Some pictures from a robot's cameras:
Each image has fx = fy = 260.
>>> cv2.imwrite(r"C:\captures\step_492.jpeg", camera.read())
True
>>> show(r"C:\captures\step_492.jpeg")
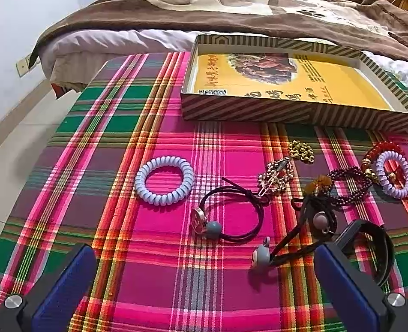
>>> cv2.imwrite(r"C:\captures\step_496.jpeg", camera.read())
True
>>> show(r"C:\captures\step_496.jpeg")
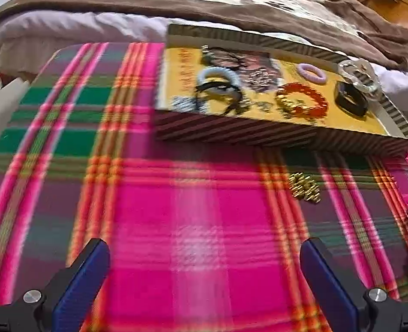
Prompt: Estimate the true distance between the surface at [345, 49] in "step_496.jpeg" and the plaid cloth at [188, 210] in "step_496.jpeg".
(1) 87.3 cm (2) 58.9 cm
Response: 1

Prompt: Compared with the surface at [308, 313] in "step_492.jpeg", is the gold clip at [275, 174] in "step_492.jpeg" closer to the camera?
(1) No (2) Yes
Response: 1

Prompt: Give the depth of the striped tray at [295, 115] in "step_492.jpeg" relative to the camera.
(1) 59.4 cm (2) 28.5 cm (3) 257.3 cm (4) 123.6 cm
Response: 2

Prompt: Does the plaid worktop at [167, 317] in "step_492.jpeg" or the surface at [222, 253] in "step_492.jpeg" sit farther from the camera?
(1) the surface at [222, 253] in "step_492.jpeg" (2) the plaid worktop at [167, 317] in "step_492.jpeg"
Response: 1

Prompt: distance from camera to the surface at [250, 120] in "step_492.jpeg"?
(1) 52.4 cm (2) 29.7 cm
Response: 2

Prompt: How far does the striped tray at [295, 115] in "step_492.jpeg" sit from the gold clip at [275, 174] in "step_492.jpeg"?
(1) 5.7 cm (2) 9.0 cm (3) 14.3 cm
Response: 2

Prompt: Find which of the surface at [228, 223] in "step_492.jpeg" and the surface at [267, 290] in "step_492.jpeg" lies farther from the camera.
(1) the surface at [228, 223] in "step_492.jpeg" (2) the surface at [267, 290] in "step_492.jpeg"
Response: 1

